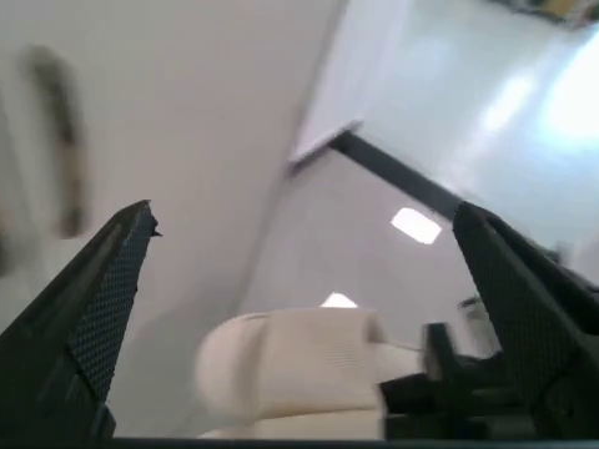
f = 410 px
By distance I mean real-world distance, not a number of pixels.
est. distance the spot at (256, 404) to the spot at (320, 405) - 1.7 inches.
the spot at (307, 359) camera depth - 11.0 inches.
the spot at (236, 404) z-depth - 10.9 inches.
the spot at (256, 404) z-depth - 10.7 inches.
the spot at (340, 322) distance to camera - 11.8 inches.
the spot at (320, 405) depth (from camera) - 10.5 inches.
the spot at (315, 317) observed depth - 11.8 inches.
